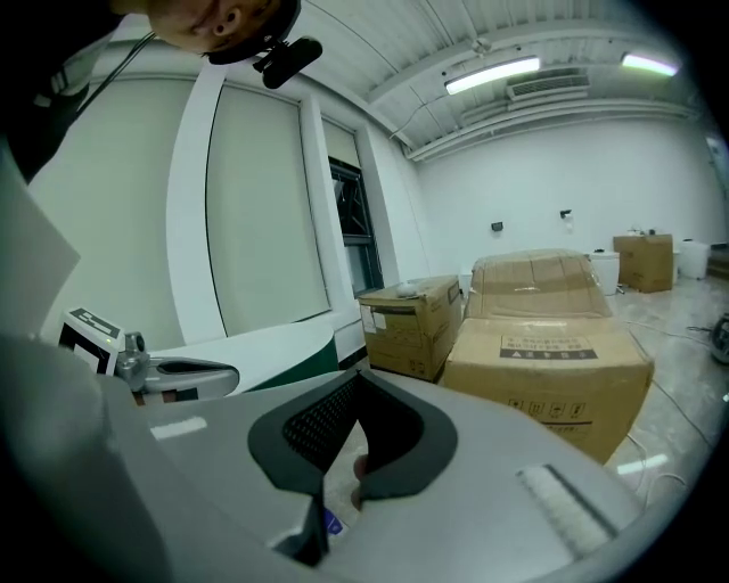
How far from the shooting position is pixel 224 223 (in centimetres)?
84.1

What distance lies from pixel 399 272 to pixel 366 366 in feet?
3.35

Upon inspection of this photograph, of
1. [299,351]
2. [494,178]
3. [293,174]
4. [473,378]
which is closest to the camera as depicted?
[473,378]

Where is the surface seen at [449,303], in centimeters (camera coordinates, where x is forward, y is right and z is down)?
(100.1, 54.9, 9.4)

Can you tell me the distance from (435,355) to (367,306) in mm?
463

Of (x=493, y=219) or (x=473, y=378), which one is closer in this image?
(x=473, y=378)

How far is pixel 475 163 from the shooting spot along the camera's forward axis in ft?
6.74

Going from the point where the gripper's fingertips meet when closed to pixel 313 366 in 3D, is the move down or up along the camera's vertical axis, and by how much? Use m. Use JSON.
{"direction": "down", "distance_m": 0.154}

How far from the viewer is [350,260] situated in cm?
189.7

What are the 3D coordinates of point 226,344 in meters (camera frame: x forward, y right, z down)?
(0.611, -0.578, 0.241)

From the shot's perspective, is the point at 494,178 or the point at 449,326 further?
the point at 494,178

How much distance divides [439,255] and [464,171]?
1.47 m

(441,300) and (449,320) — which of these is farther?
(449,320)

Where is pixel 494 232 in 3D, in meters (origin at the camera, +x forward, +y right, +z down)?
(2.144, 2.010, -0.834)

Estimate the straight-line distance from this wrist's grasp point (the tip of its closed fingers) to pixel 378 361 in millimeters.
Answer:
1049

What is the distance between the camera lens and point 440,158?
7.804 feet

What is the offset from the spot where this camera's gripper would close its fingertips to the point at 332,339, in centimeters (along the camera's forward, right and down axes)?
(43.3, -8.6, 11.4)

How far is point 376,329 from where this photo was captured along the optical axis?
3.293ft

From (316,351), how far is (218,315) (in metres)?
0.60

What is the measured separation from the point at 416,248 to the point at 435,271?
66.7 cm

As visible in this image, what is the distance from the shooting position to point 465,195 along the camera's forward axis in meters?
2.29

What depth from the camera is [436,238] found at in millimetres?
2747

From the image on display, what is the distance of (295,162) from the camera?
1197 mm

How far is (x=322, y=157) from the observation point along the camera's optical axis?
118.4 centimetres

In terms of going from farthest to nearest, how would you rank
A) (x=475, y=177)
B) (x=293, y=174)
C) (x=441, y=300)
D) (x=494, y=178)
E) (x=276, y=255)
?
(x=475, y=177) → (x=494, y=178) → (x=293, y=174) → (x=276, y=255) → (x=441, y=300)

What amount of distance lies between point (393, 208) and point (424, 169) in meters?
1.57

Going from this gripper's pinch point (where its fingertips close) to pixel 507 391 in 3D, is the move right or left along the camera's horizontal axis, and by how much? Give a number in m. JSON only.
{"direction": "right", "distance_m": 0.336}
